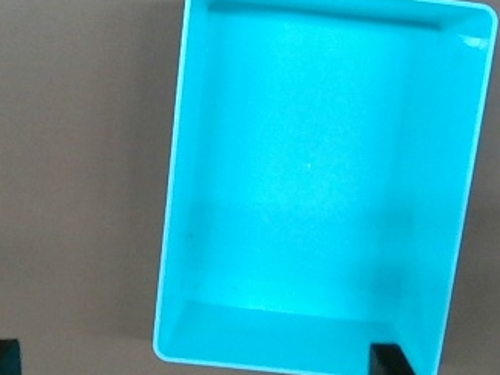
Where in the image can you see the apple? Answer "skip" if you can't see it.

skip

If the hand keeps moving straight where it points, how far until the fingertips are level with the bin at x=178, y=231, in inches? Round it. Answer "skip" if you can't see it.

Looks like 14 in.

